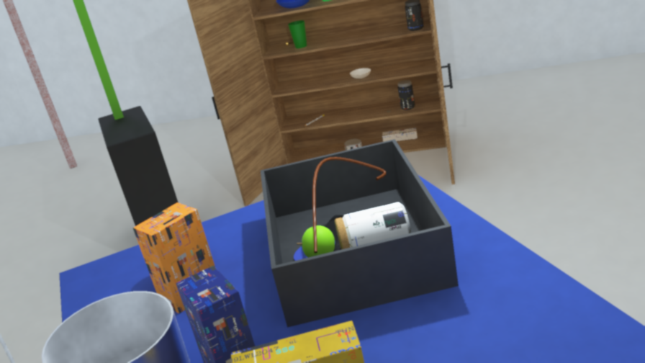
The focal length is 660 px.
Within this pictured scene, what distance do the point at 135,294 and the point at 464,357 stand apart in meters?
0.54

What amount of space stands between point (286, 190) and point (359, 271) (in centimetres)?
40.4

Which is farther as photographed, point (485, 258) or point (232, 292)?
point (485, 258)

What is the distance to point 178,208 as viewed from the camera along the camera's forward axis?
121.2cm

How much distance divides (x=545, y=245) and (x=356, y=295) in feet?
4.46

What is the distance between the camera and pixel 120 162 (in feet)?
8.12

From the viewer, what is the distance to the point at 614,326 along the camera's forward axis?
3.167ft

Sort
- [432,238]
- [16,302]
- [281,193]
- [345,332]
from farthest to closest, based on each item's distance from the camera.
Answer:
[16,302] > [281,193] > [432,238] > [345,332]

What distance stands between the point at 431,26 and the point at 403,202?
165.7cm

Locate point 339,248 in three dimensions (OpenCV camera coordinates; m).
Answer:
(0.033, 0.131, 1.282)

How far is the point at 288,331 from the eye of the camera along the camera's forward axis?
110.2 centimetres

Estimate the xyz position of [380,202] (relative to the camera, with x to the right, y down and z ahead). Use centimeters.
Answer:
(12.6, 4.6, 143.4)

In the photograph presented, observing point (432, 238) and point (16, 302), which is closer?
point (432, 238)

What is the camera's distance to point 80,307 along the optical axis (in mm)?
1293

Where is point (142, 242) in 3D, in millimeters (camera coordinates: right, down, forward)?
(-323, 109, 1177)

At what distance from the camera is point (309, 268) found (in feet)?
3.51

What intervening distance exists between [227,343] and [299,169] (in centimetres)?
54.3

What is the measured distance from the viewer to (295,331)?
109.8cm

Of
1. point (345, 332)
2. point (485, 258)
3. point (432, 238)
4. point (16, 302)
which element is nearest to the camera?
point (345, 332)

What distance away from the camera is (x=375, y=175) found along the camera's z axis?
1454 millimetres

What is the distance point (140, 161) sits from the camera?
2.50 m

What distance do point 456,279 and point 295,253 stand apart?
1.088 ft
